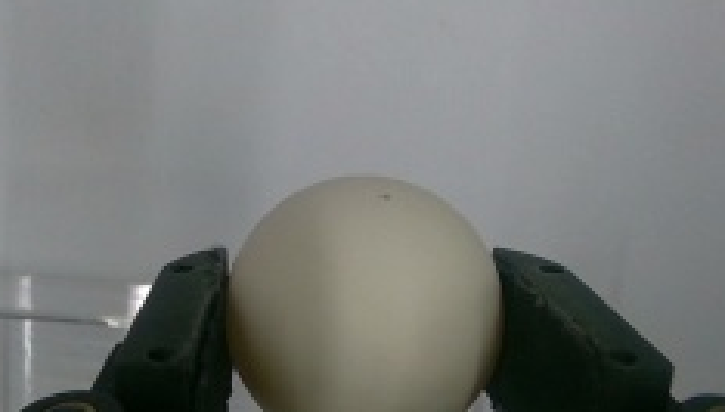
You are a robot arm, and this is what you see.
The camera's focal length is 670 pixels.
Is the spot at pixel (79, 280) less than 100 millimetres from the camera?
=> No
How far does the camera sit from the spot at pixel (370, 44)?
=> 276 millimetres
distance from camera to the spot at pixel (255, 147)?
=> 282 millimetres
Estimate depth: the spot at pixel (32, 32).
=> 280 millimetres
The spot at pixel (29, 289): less than 130 millimetres from camera?
=> No
Could you tell me how far apart the spot at pixel (79, 280) and the spot at pixel (32, 32) really are?
=> 109 millimetres
please estimate depth for the spot at pixel (69, 348)
=> 295 millimetres
What distance is the spot at pixel (717, 236) from the camera at?
=> 280 millimetres
